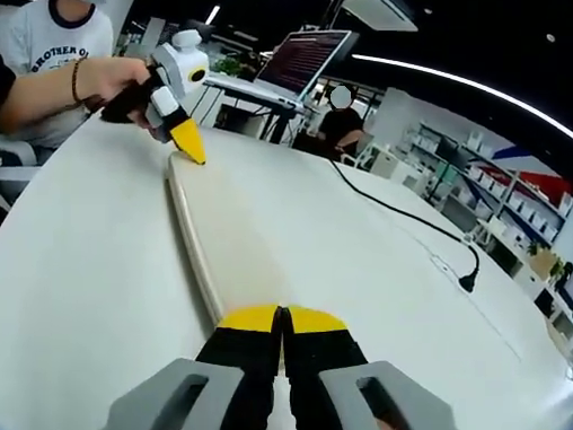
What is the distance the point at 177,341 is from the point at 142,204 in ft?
0.449

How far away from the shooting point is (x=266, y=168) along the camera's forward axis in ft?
1.377

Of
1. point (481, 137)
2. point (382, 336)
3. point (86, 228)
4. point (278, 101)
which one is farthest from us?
point (481, 137)

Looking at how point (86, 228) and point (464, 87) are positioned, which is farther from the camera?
point (464, 87)

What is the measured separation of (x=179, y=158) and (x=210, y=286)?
178 mm

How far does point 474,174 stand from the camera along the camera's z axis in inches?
141.89

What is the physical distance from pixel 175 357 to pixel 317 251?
185 millimetres

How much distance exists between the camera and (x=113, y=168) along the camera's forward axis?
21.4 centimetres

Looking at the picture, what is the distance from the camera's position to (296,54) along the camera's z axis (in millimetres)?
588

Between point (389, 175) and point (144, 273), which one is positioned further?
point (389, 175)

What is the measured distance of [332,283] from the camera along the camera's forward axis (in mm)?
217

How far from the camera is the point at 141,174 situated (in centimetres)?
23.2

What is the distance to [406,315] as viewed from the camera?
0.699ft

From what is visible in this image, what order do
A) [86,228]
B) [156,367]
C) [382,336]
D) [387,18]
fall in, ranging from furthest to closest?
[387,18]
[382,336]
[86,228]
[156,367]

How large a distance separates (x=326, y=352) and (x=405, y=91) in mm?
6271

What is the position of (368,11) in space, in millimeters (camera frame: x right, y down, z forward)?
(1099, -2622, 2115)

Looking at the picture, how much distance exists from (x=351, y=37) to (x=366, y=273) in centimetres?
54.8

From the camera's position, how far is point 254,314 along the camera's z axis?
0.319 feet

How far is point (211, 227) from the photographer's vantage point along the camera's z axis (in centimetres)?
16.8

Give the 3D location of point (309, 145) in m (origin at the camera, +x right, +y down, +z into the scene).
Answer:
(0.226, -0.677, 2.232)

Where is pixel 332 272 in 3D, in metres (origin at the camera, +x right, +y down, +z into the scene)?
(0.046, 0.059, 0.233)

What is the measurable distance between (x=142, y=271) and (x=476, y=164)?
5.301 meters

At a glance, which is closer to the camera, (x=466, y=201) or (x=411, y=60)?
(x=411, y=60)
